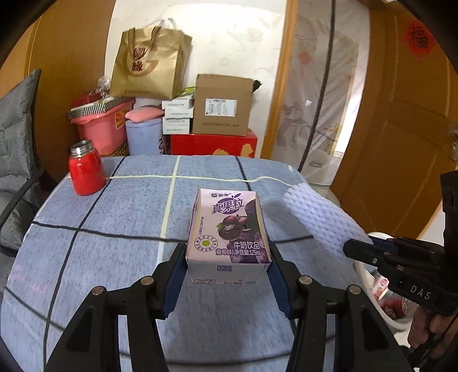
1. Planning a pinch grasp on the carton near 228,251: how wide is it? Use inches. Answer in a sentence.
That'd be about 2.0 inches.
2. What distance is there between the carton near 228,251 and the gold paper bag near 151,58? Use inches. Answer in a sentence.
It's about 28.0 inches.
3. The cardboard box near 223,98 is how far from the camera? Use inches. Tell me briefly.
Depth: 25.2 inches.
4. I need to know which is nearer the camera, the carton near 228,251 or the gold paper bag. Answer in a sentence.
The nearer one is the carton.
